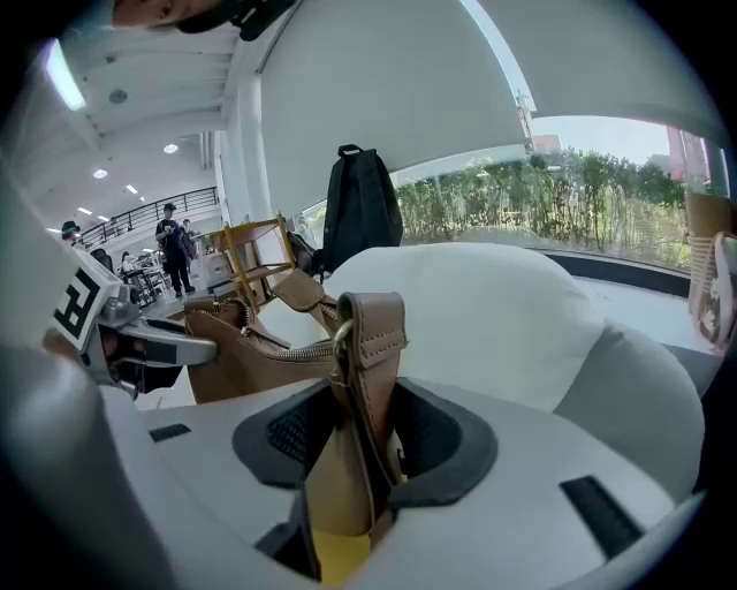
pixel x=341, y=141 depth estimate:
0.624 m
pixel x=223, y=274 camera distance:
2.150 m
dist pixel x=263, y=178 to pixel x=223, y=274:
1.725 m
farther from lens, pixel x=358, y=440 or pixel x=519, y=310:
pixel x=519, y=310
